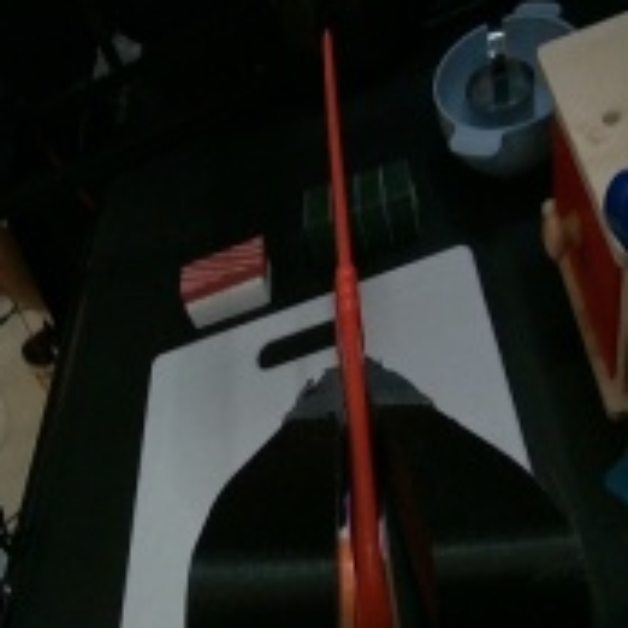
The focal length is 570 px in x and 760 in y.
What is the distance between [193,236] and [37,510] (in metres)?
0.258

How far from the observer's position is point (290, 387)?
1.495 ft

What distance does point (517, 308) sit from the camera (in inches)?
16.57

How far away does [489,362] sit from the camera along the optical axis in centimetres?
40.2

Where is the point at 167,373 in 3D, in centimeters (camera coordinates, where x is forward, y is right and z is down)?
(51.4, -13.1, 4.0)

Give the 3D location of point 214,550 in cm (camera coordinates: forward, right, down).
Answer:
(7.6, -1.3, 2.4)

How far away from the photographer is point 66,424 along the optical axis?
0.525m

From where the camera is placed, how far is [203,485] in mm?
432

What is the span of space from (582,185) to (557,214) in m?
0.071

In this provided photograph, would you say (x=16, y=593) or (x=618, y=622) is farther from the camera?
(x=16, y=593)

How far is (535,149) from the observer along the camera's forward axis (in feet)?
1.482

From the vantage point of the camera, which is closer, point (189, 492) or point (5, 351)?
point (189, 492)

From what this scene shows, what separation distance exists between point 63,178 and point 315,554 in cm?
82.9

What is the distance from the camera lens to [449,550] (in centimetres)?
7.3

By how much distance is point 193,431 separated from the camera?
0.466 meters

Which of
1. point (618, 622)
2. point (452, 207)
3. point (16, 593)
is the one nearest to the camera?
point (618, 622)

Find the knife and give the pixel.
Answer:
[351, 333]

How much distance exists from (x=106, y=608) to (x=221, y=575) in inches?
14.87
